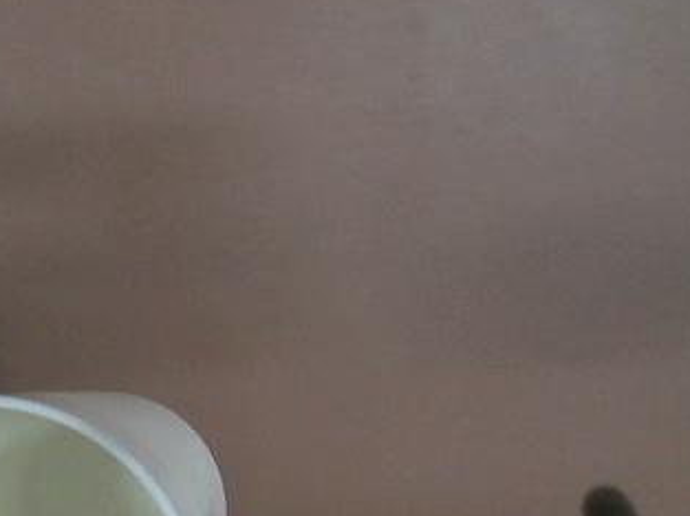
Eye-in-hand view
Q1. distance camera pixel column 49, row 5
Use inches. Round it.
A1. Somewhere near 15 inches.

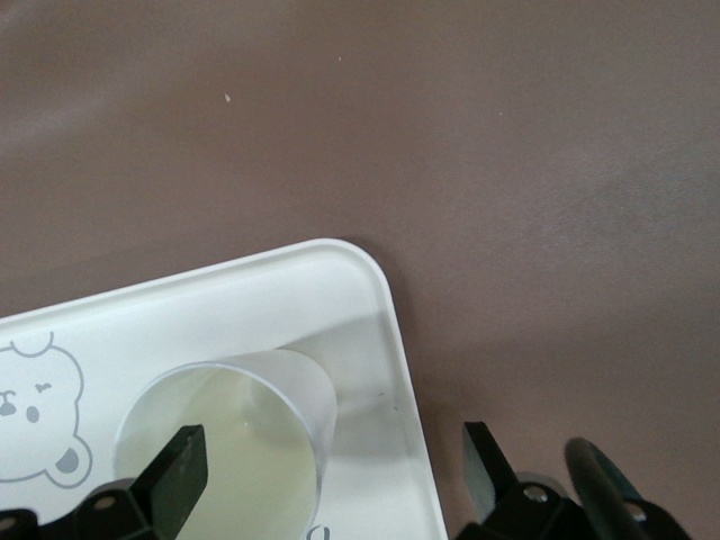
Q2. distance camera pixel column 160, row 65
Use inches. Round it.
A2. Somewhere near 10 inches.

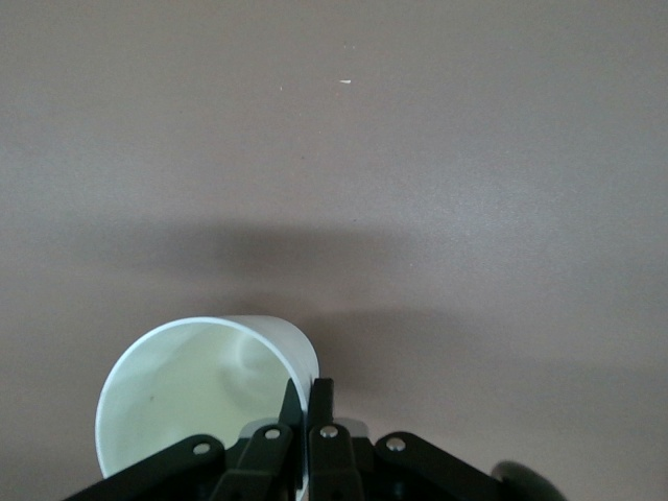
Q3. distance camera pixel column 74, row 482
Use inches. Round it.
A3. Somewhere near 10 inches.

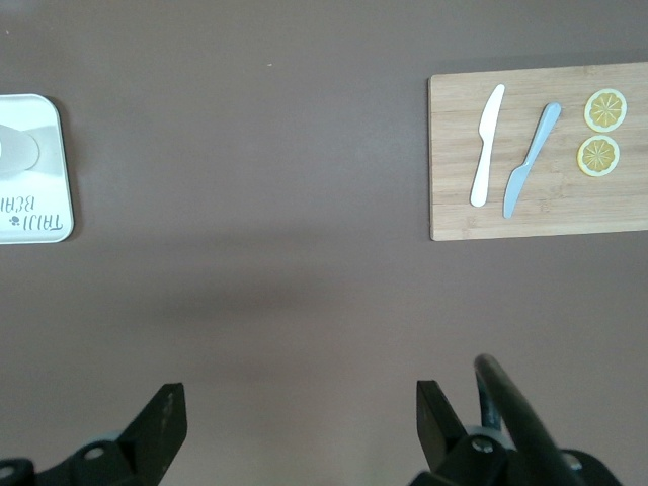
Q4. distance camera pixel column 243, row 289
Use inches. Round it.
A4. Somewhere near 24 inches.

